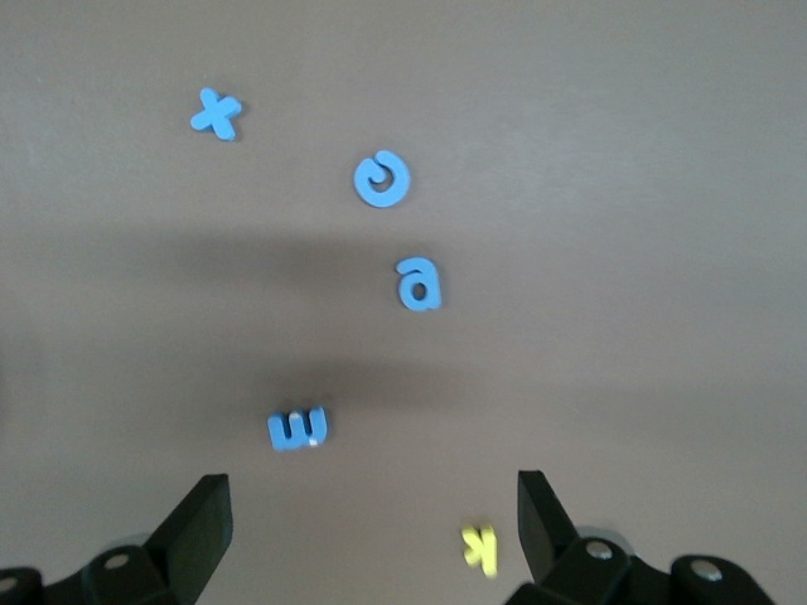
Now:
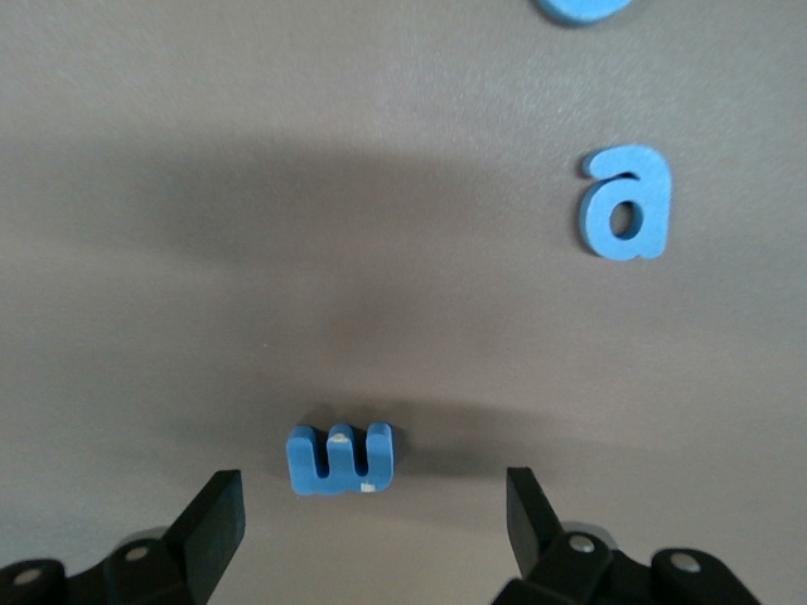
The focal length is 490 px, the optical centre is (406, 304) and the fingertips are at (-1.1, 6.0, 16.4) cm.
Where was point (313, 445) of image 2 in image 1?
[282, 420]
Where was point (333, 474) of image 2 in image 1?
[294, 436]
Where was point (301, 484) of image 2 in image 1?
[278, 444]
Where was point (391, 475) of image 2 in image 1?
[325, 433]
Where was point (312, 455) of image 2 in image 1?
[281, 426]
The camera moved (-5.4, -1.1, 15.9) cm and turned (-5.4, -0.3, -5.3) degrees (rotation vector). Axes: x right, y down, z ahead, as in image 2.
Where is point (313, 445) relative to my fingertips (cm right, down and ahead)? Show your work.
In image 1: (282, 420)
Lens distortion: small
Without the rotation = (282, 420) rotated by (5.4, 0.3, 5.3) degrees = (279, 361)
Parallax in y = 361 - 445 = -84 px
Pixels from centre = 361 - 304 = 57 px
Depth = (focal length * move down - pixels from centre * move ahead) / parallax = (490 * (-1.1) - 57 * 15.9) / (-84) = (-539 - 906.3) / (-84) = -1445.3 / (-84) = 17.2 cm
Right of the camera = (x - centre x) * depth / focal length = (313 - 406) * 17.2 / 490 = -3.3 cm
Down from the camera = (y - centre y) * depth / focal length = (445 - 304) * 17.2 / 490 = 4.9 cm
Offset = (right, down, depth) - fingertips = (-3.3, 4.9, 17.2) - (-1.1, 6.0, 16.4) = (-2.2, -1.1, 0.8) cm
Between the fingers? maybe
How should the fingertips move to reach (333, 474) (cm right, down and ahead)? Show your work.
In image 1: (294, 436)
Lens distortion: small
Without the rotation = (294, 436) rotated by (5.4, 0.3, 5.3) degrees = (289, 377)
Parallax in y = 377 - 474 = -97 px
Pixels from centre = 377 - 304 = 73 px
Depth = (focal length * move down - pixels from centre * move ahead) / parallax = (490 * (-1.1) - 73 * 15.9) / (-97) = (-539 - 1160.7) / (-97) = -1699.7 / (-97) = 17.5 cm
Right of the camera = (x - centre x) * depth / focal length = (333 - 406) * 17.5 / 490 = -2.6 cm
Down from the camera = (y - centre y) * depth / focal length = (474 - 304) * 17.5 / 490 = 6.1 cm
Offset = (right, down, depth) - fingertips = (-2.6, 6.1, 17.5) - (-1.1, 6.0, 16.4) = (-1.5, 0.1, 1.1) cm
Between the fingers? maybe
